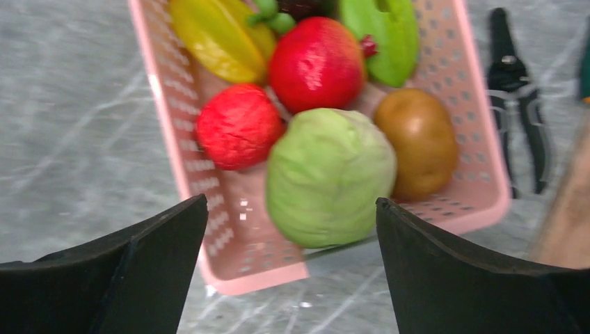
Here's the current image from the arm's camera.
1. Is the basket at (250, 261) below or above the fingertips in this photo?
The basket at (250, 261) appears below the fingertips in the photo.
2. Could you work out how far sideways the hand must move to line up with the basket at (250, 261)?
Probably 3.1 cm left.
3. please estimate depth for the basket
Close to 22.3 cm.
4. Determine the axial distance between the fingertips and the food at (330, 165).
Roughly 3.0 cm.
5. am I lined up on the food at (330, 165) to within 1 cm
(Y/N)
N
